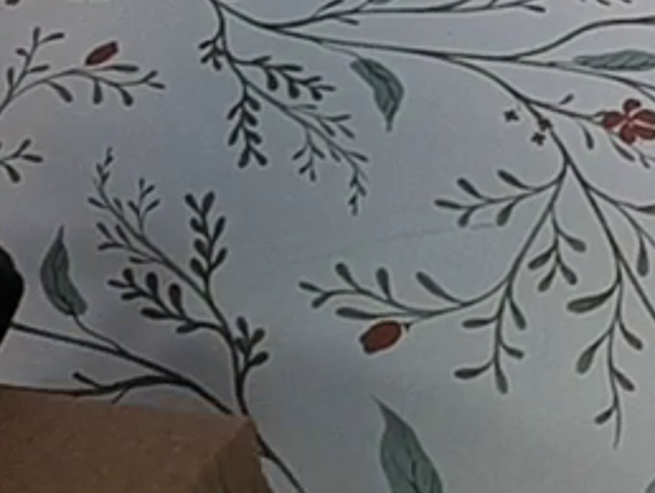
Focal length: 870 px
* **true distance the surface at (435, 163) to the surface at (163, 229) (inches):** 3.0
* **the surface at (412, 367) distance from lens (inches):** 8.1
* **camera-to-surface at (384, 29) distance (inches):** 10.0
